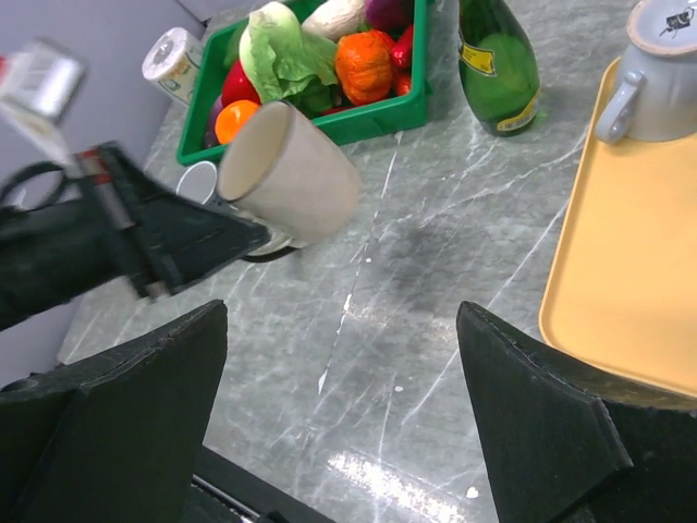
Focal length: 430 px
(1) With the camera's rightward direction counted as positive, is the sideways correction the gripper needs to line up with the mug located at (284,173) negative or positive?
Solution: Negative.
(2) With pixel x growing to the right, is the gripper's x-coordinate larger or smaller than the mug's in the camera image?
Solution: Larger.
